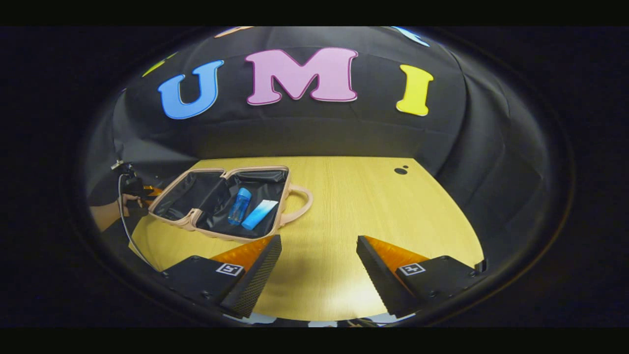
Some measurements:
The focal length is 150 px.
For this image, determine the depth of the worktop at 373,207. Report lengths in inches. Approximately 15.7in
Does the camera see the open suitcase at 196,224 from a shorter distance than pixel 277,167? Yes
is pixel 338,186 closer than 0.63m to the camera Yes
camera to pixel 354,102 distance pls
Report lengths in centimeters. Approximately 42.2cm
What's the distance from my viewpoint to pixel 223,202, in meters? Approximately 0.398m
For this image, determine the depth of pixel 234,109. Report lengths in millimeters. Approximately 418mm
